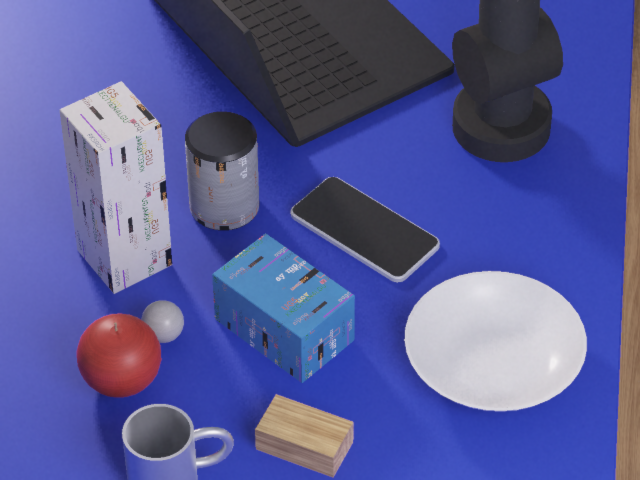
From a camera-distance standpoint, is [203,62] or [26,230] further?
[203,62]

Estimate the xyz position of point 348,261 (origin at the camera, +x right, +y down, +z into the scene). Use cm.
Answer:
(3.0, 2.2, 224.4)

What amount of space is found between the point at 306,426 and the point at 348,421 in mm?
40

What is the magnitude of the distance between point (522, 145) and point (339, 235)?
0.228 metres

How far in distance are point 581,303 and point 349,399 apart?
10.55 inches

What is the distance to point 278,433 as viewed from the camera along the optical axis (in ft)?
6.729

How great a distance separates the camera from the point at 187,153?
2.217 m

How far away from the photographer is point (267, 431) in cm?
205.3

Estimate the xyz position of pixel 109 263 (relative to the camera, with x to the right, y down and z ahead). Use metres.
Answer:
(-0.212, 0.024, 2.182)

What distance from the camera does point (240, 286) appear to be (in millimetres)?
2128

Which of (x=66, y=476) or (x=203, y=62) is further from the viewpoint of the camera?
(x=203, y=62)

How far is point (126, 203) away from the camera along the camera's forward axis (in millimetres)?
2135

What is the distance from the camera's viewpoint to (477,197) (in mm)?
2306

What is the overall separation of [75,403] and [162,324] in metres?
0.115

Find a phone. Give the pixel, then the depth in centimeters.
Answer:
(365, 229), 226.3 centimeters

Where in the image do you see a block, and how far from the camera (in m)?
(304,435), 2.049 m

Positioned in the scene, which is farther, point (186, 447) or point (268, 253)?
point (268, 253)

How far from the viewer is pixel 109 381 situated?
6.815ft

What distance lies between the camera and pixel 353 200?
7.520 feet
